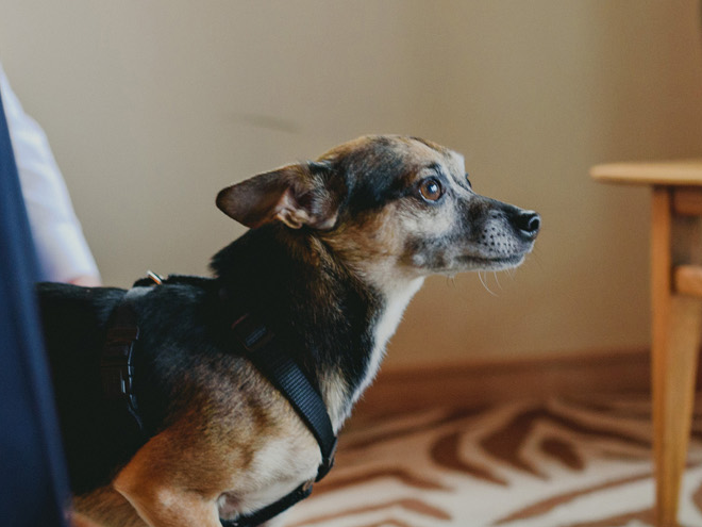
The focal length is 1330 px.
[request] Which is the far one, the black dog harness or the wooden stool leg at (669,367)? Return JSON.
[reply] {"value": "wooden stool leg"}
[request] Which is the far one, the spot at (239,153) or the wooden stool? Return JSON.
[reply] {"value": "spot at (239,153)"}
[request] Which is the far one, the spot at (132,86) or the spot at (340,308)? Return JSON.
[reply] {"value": "spot at (132,86)"}
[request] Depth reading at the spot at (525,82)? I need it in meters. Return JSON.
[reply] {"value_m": 1.96}
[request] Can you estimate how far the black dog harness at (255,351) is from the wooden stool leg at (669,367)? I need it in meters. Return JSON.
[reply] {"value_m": 0.65}
